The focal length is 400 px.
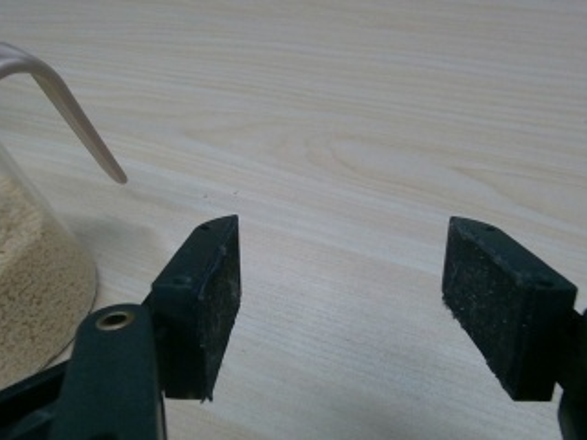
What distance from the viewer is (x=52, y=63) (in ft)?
1.06

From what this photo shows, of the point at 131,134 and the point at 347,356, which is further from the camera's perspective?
the point at 131,134

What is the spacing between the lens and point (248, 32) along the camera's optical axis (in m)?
0.33

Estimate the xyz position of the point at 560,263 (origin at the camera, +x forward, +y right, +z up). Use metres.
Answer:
(0.165, 0.114, -0.018)

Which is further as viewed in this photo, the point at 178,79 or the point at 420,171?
the point at 178,79

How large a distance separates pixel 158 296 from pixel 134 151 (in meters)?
0.19

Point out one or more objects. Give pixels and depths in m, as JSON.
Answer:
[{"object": "beige lever", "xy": [66, 105], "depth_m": 0.148}]

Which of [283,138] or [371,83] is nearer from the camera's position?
[283,138]

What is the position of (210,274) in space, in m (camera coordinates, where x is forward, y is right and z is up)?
(0.075, -0.016, -0.010)

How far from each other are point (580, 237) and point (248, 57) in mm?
248

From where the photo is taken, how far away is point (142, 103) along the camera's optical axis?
0.27 meters

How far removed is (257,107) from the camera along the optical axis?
0.26m

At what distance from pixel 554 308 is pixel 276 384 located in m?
0.10

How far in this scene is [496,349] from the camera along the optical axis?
0.08 m

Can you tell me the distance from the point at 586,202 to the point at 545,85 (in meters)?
0.11

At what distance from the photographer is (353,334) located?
15.2cm

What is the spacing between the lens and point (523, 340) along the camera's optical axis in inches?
2.72

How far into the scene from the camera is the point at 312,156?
0.730ft
